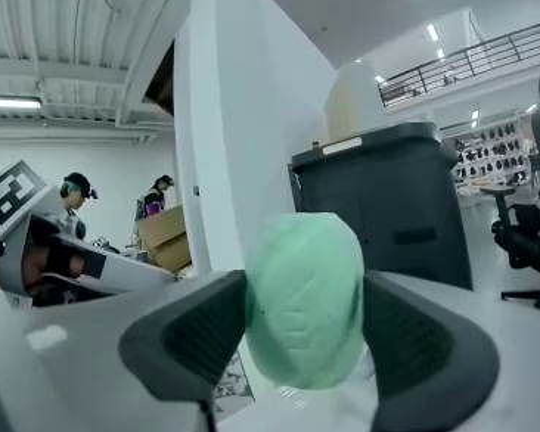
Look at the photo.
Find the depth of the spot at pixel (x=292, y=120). 203 cm or so.
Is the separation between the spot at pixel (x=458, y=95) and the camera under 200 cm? nope
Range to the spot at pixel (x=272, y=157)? Maybe 71 cm.
